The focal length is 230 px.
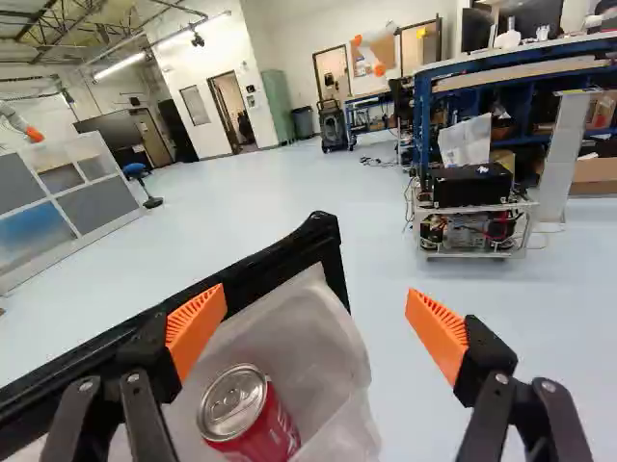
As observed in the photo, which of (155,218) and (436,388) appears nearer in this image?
(436,388)

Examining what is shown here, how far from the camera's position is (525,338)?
0.87 m

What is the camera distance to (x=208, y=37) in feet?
19.77

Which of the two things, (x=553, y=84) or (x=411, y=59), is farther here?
(x=411, y=59)

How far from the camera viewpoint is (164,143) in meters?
8.36

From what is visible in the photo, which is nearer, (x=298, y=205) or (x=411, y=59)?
(x=298, y=205)

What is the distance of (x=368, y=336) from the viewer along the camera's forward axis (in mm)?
1030

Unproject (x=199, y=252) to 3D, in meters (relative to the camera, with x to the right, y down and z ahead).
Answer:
(-1.079, 0.106, 2.094)

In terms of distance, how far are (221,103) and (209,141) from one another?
4.246 feet

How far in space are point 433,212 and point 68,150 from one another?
4.07 metres

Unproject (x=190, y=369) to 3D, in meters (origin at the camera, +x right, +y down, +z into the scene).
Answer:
(-0.073, 0.074, 0.132)

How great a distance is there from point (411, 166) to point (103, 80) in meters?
9.77

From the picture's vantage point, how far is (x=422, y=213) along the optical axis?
118.6cm

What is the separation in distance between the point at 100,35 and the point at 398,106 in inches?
330.78

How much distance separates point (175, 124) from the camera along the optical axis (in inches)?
306.96

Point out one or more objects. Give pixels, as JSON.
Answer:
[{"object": "translucent door bin", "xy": [319, 343]}, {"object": "red can", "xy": [248, 413]}]

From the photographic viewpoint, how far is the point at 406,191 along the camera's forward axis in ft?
7.63

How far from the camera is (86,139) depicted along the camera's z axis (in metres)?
2.90
